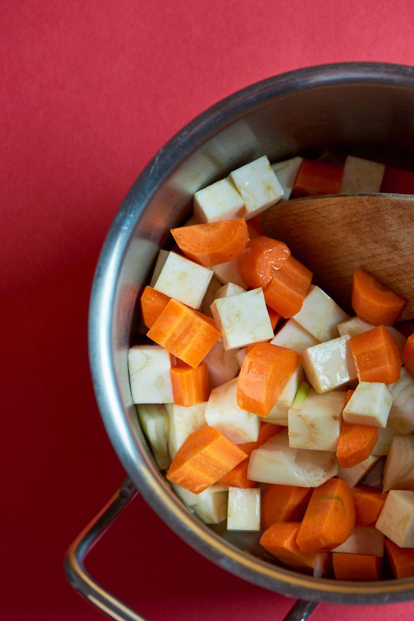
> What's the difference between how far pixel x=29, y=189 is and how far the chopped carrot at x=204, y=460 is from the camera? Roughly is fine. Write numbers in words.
nine centimetres
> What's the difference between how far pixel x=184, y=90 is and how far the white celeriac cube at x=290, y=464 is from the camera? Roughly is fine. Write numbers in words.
eight centimetres
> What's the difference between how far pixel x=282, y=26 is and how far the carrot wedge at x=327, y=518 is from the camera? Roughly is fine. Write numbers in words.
nine centimetres
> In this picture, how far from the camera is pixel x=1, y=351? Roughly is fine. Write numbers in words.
forty-one centimetres
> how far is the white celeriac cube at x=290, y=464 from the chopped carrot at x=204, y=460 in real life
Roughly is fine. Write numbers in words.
four centimetres
